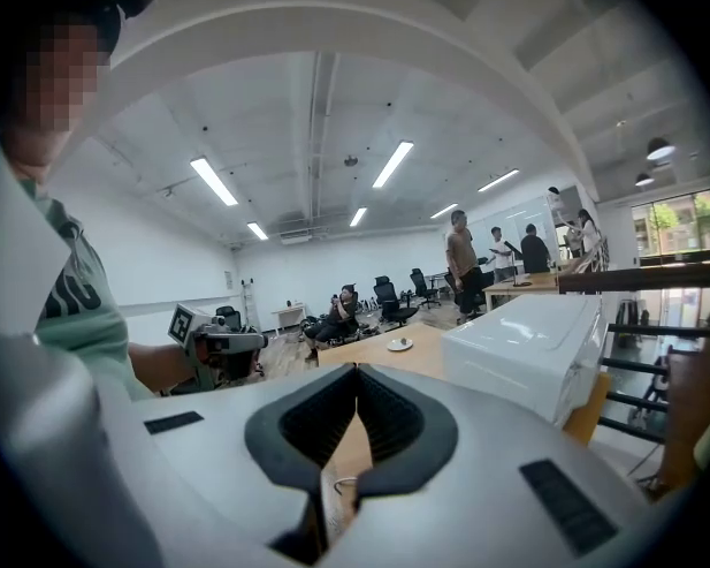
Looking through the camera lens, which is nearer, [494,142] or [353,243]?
[494,142]

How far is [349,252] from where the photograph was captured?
5.926 meters

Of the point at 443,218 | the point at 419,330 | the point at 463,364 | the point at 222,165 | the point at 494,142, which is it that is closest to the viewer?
the point at 463,364

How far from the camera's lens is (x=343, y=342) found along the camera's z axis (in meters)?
2.996

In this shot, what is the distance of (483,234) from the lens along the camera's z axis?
4.979 meters

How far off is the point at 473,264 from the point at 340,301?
2.152 m

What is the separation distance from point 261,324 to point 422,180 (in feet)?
22.632

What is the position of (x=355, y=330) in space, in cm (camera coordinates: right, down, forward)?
(-0.1, 75.4, 279.0)

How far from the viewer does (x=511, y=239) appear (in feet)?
13.306

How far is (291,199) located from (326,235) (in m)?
1.792

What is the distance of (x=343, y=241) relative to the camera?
19.297 ft

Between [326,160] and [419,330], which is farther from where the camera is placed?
[326,160]

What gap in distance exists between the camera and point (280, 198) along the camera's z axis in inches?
148.46

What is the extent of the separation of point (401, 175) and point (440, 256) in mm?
3777

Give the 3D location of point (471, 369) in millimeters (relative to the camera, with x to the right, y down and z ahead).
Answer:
(257, 191, 321)

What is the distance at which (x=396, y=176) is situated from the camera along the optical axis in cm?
412.4

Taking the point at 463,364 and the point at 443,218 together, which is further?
the point at 443,218

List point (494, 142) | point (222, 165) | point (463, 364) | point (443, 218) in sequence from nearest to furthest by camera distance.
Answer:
1. point (463, 364)
2. point (222, 165)
3. point (494, 142)
4. point (443, 218)

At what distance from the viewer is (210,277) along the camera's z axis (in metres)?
3.741

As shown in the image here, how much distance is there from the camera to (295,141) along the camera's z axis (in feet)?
7.129

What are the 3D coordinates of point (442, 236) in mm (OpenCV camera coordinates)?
(3596, -1945, 6565)

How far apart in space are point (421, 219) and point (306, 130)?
17.993ft

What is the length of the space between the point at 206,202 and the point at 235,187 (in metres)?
0.728
